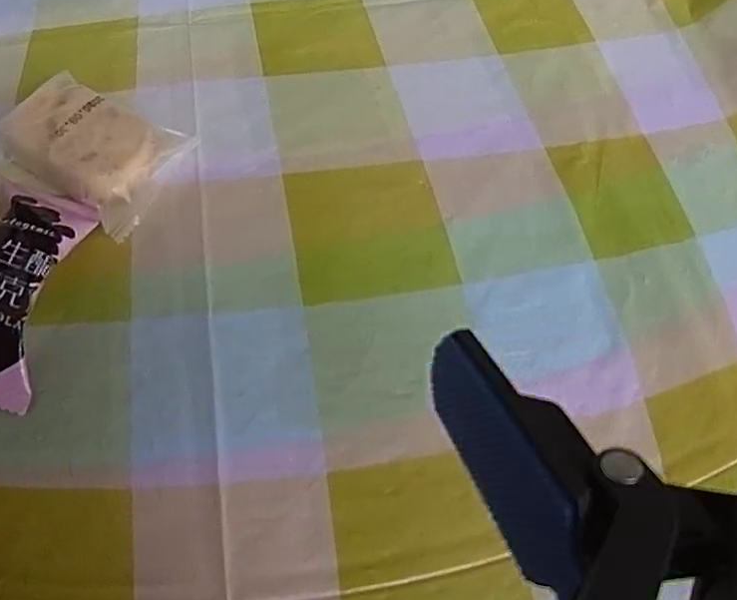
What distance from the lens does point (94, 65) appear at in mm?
242

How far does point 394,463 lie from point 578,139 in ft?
0.52

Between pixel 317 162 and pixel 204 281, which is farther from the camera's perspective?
pixel 317 162

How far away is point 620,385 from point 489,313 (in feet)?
0.18

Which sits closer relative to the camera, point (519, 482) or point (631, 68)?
point (519, 482)

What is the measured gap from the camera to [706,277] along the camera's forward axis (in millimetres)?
228

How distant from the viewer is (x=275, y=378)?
188 mm

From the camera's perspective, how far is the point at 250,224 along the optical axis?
212 mm

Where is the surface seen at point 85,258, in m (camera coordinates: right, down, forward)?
(-0.097, -0.013, 0.196)

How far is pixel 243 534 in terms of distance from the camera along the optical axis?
0.541 ft

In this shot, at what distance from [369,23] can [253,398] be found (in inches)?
7.32

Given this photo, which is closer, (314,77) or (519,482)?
(519,482)

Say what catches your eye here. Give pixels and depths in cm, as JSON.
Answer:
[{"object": "chocolate bar", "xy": [2, 305], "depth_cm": 16.1}]

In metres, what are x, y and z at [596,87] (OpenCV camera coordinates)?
(0.113, -0.092, 0.266)

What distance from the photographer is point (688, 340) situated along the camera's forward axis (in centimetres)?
21.4

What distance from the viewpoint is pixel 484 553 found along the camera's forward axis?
17.2 centimetres

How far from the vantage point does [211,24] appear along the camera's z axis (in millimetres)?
262

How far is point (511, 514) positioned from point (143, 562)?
11.3cm
